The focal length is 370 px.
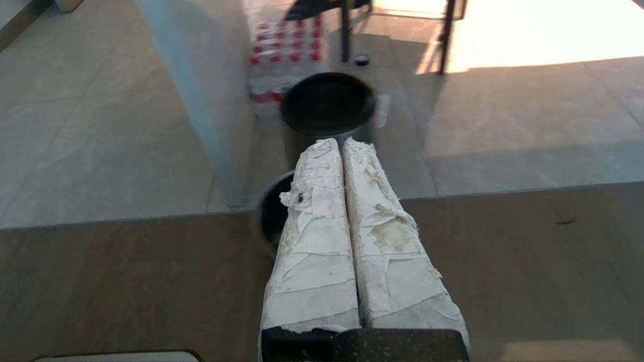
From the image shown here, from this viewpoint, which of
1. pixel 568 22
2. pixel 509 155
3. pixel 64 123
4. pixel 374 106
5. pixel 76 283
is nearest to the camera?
pixel 374 106

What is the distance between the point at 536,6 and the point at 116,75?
70.35 inches

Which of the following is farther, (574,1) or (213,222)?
(574,1)

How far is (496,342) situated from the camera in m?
0.752

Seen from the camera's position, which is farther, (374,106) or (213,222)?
(213,222)

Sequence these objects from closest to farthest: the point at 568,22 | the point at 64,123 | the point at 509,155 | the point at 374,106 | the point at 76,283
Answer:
the point at 374,106 → the point at 76,283 → the point at 509,155 → the point at 64,123 → the point at 568,22

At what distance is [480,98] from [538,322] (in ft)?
2.369

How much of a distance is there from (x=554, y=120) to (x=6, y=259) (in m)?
1.590

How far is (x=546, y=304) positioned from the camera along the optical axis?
31.27 inches

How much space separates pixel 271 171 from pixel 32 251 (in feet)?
2.192

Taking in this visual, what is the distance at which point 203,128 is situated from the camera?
2.595 ft

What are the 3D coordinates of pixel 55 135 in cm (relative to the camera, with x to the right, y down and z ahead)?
(-93.7, -15.9, 126.3)

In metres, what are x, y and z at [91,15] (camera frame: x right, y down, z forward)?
(-1.233, -0.886, 1.908)

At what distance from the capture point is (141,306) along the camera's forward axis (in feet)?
2.765

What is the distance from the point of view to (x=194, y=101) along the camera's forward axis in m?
0.739

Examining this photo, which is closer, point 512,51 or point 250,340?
point 250,340

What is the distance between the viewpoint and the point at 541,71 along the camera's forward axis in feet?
4.263

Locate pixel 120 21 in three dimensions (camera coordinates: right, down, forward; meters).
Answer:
(-1.025, -0.809, 1.823)

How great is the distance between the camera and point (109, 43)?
66.13 inches

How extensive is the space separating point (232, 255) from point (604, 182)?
0.968 metres

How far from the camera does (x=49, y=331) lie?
2.684ft

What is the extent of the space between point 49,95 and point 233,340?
51.30 inches

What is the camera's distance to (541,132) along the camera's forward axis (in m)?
1.111
